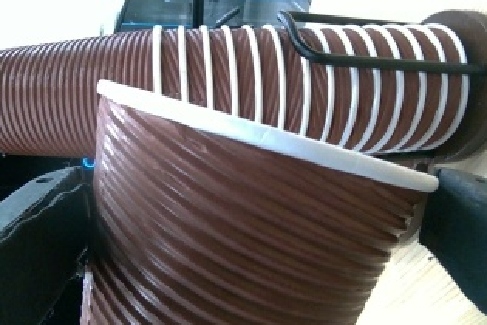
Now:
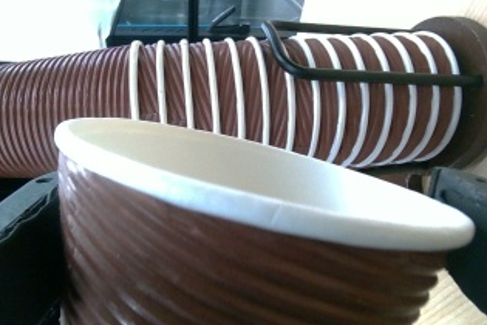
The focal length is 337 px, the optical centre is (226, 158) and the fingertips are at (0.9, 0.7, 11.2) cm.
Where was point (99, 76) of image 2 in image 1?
[124, 56]
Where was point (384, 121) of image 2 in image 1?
[394, 107]
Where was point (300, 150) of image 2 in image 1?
[313, 134]
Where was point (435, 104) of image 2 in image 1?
[443, 91]
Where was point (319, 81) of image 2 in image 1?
[333, 66]
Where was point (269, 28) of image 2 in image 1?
[286, 17]
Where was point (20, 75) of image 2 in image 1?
[47, 54]
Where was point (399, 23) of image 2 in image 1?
[407, 19]
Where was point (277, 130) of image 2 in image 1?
[292, 114]
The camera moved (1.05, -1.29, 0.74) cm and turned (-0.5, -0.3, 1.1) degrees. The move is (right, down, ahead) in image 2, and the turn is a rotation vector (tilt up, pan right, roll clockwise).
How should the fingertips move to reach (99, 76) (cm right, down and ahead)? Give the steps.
Match in image 1: (124, 56)
Lens distortion: small
With the camera's turn undone = (124, 56) rotated by (0.5, 0.3, -1.1) degrees = (124, 55)
Parallax in x = 124 - 99 = 25 px
Pixels from centre = 124 - 226 = -102 px
Depth = (focal length * move right - pixels from centre * move ahead) / parallax = (337 * 1.05 - (-102) * 0.74) / 25 = (353.85 - (-75.48)) / 25 = 429.33 / 25 = 17.2 cm
Right of the camera = (x - centre x) * depth / focal length = (99 - 226) * 17.2 / 337 = -6.5 cm
Down from the camera = (y - centre y) * depth / focal length = (76 - 158) * 17.2 / 337 = -4.2 cm
Offset = (right, down, depth) - fingertips = (-6.5, -4.2, 17.2) - (0.9, 0.7, 11.2) = (-7.4, -4.9, 6.0) cm
Would closing now pinch that exact spot? no
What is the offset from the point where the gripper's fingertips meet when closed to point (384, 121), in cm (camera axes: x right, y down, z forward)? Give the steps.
Match in image 1: (394, 107)
Lens distortion: small
With the camera's turn undone = (394, 107) rotated by (0.5, 0.3, -1.1) degrees = (395, 101)
Parallax in y = 101 - 121 = -20 px
Pixels from centre = 101 - 158 = -57 px
Depth = (focal length * move down - pixels from centre * move ahead) / parallax = (337 * (-1.29) - (-57) * 0.74) / (-20) = (-434.73 - (-42.18)) / (-20) = -392.55 / (-20) = 19.6 cm
Right of the camera = (x - centre x) * depth / focal length = (384 - 226) * 19.6 / 337 = 9.2 cm
Down from the camera = (y - centre y) * depth / focal length = (121 - 158) * 19.6 / 337 = -2.2 cm
Offset = (right, down, depth) - fingertips = (9.2, -2.2, 19.6) - (0.9, 0.7, 11.2) = (8.3, -2.9, 8.4) cm
Would closing now pinch that exact spot? no
